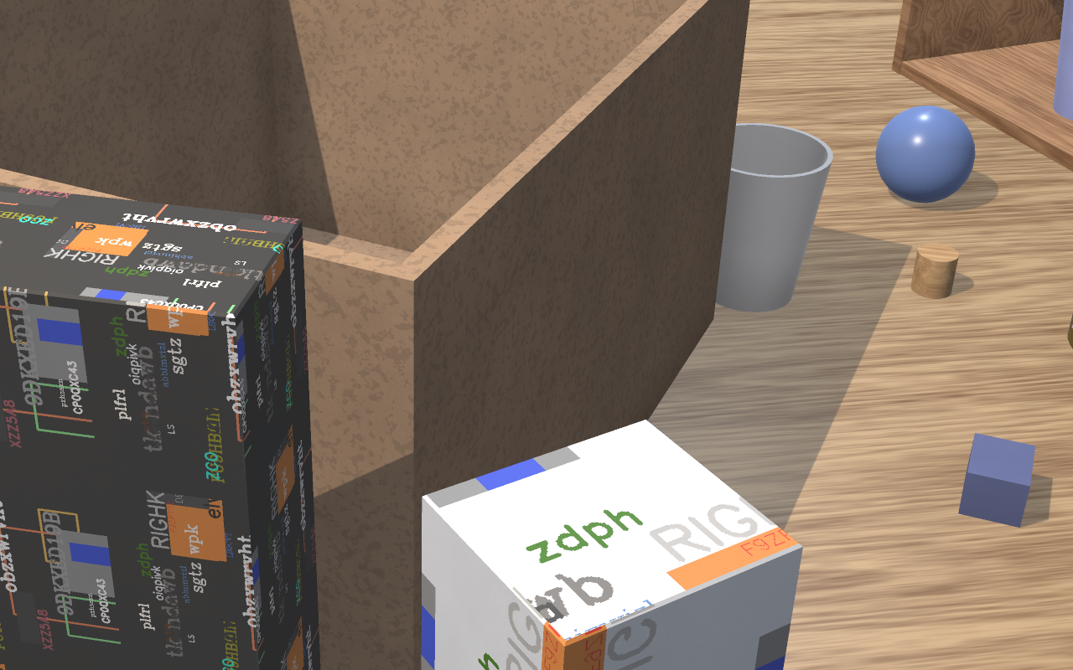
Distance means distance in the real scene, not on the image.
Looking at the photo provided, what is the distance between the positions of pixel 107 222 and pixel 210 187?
478 millimetres

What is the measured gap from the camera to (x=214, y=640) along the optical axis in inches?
17.82

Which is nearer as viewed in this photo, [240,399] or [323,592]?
[240,399]

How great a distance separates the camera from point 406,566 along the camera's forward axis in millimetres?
540

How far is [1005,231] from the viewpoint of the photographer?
3.389 ft

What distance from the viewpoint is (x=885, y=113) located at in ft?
3.965

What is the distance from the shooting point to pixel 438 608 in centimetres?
39.0

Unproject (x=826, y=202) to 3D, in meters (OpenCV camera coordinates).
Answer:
(0.201, -0.092, 1.062)

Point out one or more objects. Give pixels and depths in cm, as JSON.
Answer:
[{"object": "cup", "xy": [769, 214], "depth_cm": 88.0}, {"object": "ball", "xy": [925, 154], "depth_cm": 102.4}]

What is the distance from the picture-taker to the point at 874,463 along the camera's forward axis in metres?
0.790

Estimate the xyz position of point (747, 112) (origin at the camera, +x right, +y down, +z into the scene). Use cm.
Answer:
(16.5, -17.4, 119.8)

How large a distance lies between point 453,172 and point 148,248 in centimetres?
51.1

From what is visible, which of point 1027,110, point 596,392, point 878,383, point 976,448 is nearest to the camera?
point 596,392

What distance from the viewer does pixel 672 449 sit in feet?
1.318

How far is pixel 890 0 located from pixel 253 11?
2.490 ft

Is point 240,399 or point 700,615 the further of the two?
point 240,399

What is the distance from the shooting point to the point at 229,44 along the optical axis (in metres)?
0.890

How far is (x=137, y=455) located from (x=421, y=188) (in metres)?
0.534
